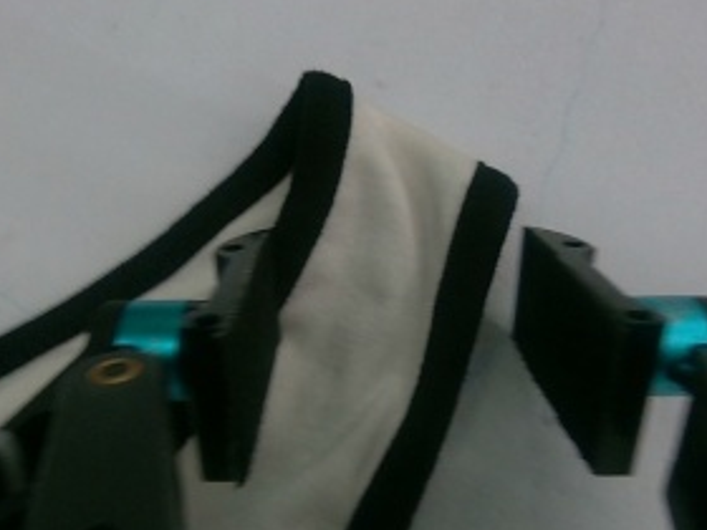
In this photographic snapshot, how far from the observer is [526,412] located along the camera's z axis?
10.3cm

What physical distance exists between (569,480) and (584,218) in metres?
0.054

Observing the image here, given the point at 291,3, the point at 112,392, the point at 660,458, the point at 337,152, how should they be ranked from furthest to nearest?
the point at 291,3, the point at 337,152, the point at 660,458, the point at 112,392

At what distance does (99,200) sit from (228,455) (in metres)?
0.074

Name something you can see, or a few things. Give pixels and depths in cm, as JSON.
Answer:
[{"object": "strap", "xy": [377, 266], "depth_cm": 11.3}]

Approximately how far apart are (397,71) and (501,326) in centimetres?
6.6

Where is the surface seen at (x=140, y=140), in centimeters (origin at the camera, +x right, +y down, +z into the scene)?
(-4.9, -2.9, 12.5)

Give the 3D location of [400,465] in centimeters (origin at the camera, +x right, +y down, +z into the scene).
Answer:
(0.8, 3.6, 9.9)

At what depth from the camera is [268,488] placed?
9.7cm

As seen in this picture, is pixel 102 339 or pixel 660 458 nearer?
pixel 102 339

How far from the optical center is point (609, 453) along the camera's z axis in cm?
7.3

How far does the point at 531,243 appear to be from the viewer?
0.090 metres

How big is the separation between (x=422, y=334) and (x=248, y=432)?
4.4 centimetres

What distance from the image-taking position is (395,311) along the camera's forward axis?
11.0 cm

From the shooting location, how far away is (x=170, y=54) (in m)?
0.135

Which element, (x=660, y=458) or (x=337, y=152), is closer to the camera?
(x=660, y=458)

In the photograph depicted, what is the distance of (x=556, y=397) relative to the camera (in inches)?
3.22

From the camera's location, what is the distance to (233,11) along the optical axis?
0.140 metres
